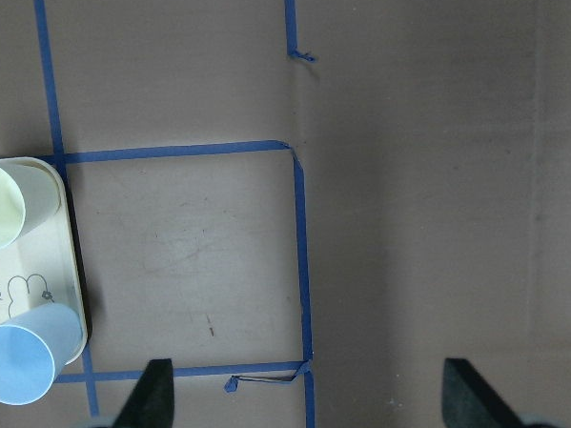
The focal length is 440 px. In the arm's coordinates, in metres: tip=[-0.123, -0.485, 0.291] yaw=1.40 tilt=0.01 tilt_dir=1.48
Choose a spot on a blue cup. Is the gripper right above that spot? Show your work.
Blue cup: pixel (18, 356)
Spot straight below the gripper: (290, 231)
Gap right in the picture ~ -0.275 m
Gap up in the picture ~ -0.116 m
Picture right, in the arm's axes = (cos(yaw), sin(yaw)) = (cos(1.40), sin(1.40)) = (0.170, 0.985)
Picture up, in the arm's axes = (-sin(yaw), cos(yaw)) = (-0.985, 0.170)
Move = gap right * picture right + gap up * picture up = -0.275 * (0.170, 0.985) + (-0.116) * (-0.985, 0.170) = (0.068, -0.291) m
Goal = tip + move = (-0.123, -0.485) + (0.068, -0.291) = (-0.055, -0.776) m
Distance to move = sqrt(0.068**2 + (-0.291)**2) = 0.299 m
Lined up (within 0.02 m)? 0.299 >= 0.02, so no
